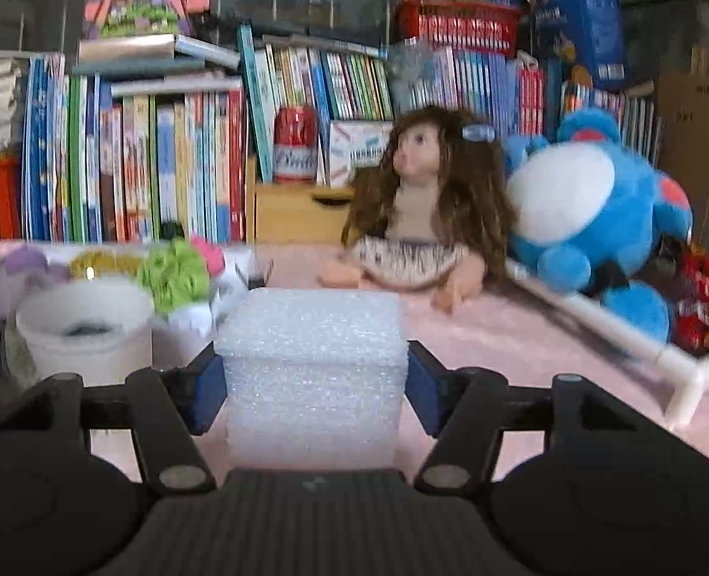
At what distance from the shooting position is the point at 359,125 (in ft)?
2.085

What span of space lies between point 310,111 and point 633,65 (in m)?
0.659

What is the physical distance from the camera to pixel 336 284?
1.642 ft

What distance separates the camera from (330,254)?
0.631 metres

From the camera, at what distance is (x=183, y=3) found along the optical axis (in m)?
0.591

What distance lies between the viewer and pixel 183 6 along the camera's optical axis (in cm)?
59.2

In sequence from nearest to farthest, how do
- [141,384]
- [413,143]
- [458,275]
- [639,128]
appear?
[141,384]
[458,275]
[413,143]
[639,128]

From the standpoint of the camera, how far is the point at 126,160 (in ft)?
1.991

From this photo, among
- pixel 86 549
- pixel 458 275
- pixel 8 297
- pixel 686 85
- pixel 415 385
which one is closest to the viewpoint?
pixel 86 549

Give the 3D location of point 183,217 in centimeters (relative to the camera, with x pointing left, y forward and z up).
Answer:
(26.8, 66.9, 10.9)

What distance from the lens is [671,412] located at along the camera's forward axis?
276 mm

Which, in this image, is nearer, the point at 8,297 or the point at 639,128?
the point at 8,297

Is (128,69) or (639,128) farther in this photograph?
(639,128)

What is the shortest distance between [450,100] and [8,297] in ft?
2.138

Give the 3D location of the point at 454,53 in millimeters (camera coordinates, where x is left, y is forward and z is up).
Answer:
(-168, 646, 371)

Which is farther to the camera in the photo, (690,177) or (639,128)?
(639,128)

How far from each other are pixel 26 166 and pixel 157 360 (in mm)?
476

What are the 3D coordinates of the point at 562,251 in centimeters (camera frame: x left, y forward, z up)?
(-19.7, 39.6, 3.0)

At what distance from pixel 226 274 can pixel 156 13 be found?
51.4 centimetres

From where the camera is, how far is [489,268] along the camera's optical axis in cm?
48.3

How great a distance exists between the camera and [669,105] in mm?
616

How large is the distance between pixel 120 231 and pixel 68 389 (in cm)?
65.1

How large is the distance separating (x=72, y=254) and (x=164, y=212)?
0.676 ft
